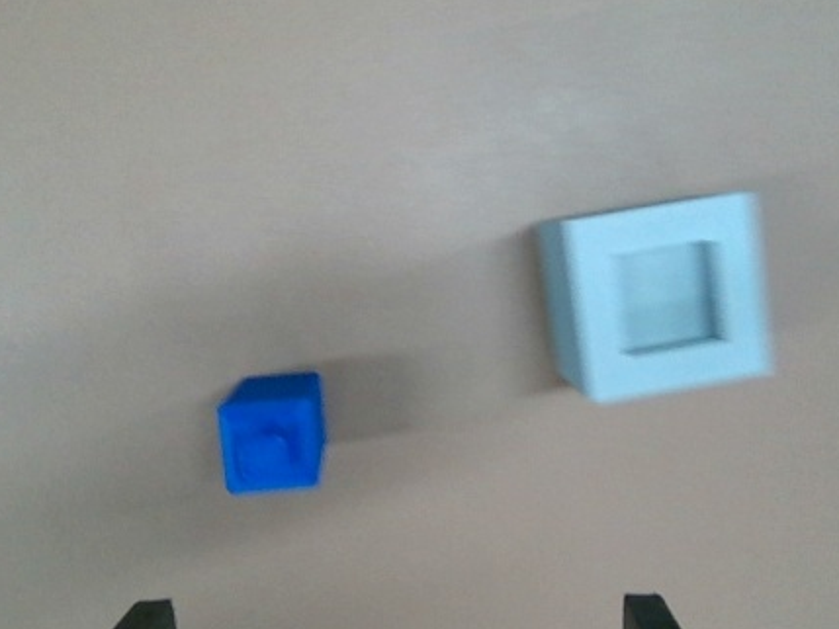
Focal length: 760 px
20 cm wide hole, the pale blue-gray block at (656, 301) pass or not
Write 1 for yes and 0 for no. 1
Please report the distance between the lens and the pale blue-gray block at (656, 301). 0.378 m
